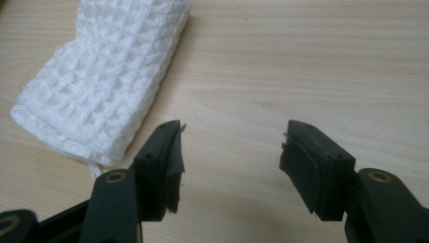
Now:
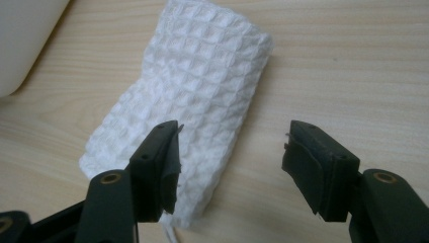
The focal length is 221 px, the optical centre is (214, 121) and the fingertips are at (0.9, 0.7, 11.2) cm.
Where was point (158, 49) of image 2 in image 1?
[87, 6]
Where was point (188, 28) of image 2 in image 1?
out of view
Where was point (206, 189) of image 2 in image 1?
[124, 128]
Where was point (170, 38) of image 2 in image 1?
out of view
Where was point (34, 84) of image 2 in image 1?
out of view
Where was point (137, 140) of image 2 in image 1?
[66, 88]
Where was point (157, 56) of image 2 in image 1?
[87, 13]
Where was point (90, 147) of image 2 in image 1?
[21, 96]
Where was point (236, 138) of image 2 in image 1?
[157, 85]
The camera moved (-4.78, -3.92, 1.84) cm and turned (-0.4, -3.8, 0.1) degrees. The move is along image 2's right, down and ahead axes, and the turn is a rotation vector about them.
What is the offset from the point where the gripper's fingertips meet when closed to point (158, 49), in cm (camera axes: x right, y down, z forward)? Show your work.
Same point in image 1: (87, 6)
Lens distortion: small
Corrected for the turn = (87, 6) rotated by (0.4, 3.8, -0.1) degrees = (105, 8)
Parallax in x = 105 - 158 = -53 px
Pixels from centre = 105 - 214 = -109 px
Depth = (focal length * move right - pixels from centre * move ahead) / parallax = (221 * (-4.78) - (-109) * 1.84) / (-53) = (-1056.38 - (-200.56)) / (-53) = -855.82 / (-53) = 16.1 cm
Right of the camera = (x - centre x) * depth / focal length = (158 - 214) * 16.1 / 221 = -4.1 cm
Down from the camera = (y - centre y) * depth / focal length = (49 - 121) * 16.1 / 221 = -5.2 cm
From the fingertips = (right, down, depth) - fingertips = (-4.1, -5.2, 16.1) - (0.9, 0.7, 11.2) = (-5.0, -5.9, 4.9) cm
Is that point where the fingertips would close? no
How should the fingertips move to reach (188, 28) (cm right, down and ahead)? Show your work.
Same point in image 1: out of view, so can't triangulate
Estimated depth ≈ 15.3 cm
Right of the camera = (x - centre x) * depth / focal length = (188 - 214) * 15.3 / 221 = -1.8 cm
Down from the camera = (y - centre y) * depth / focal length = (28 - 121) * 15.3 / 221 = -6.4 cm
From the fingertips = (right, down, depth) - fingertips = (-1.8, -6.4, 15.3) - (0.9, 0.7, 11.2) = (-2.7, -7.1, 4.1) cm
Is that point where the fingertips would close? no
